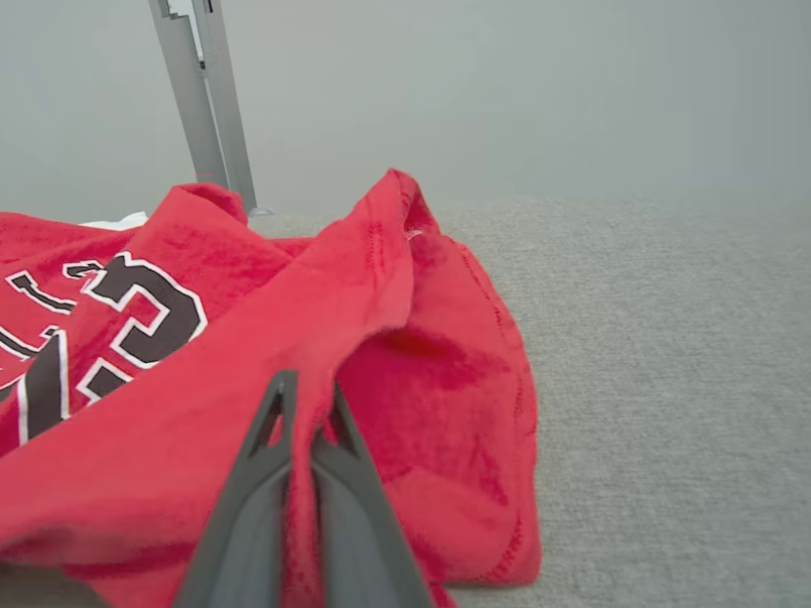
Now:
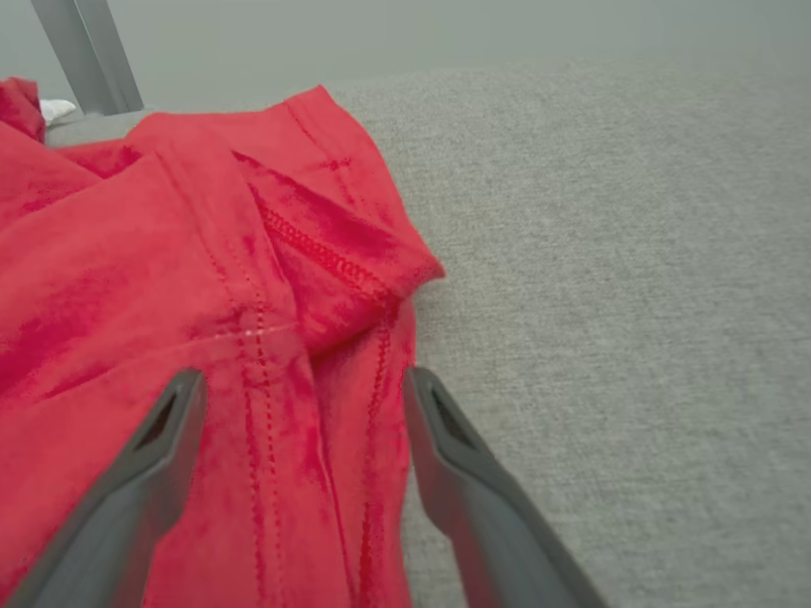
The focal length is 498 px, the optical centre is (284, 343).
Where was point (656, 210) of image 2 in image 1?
[702, 311]
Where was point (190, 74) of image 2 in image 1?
[298, 181]
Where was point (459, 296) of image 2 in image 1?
[561, 359]
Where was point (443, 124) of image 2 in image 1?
[535, 240]
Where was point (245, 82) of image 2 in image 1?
[342, 190]
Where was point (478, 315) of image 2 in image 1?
[575, 371]
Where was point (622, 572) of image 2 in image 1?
[684, 529]
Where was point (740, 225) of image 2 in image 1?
[766, 325]
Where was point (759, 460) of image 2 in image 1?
[776, 473]
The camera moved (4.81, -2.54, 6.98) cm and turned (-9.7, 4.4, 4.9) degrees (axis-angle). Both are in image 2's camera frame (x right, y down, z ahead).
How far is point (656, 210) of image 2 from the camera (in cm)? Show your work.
In image 1: (702, 311)
Lens distortion: too large to triangulate
Estimated depth ≈ 16.4 cm
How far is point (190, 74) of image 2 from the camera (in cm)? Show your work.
In image 1: (298, 181)
Lens distortion: small
Corrected for the turn = (298, 181) rotated by (9.7, -4.4, -4.9) degrees = (241, 82)
Shift in x = 241 - 190 = 51 px
Pixels from centre = 241 - 284 = -43 px
Depth = (focal length * move right - pixels from centre * move ahead) / shift = (498 * 4.81 - (-43) * 6.98) / 51 = (2395.38 - (-300.14)) / 51 = 2695.52 / 51 = 52.9 cm
